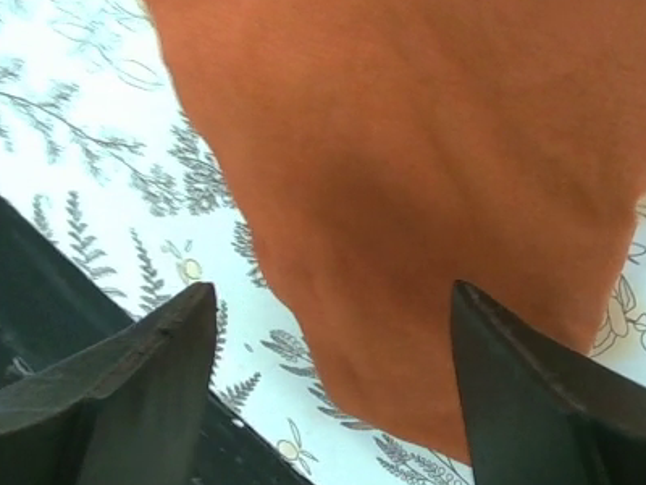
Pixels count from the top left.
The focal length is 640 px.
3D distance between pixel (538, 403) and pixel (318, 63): 11.2 centimetres
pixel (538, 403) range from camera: 8.6 centimetres
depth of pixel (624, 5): 13.1 centimetres
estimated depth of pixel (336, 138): 17.3 centimetres
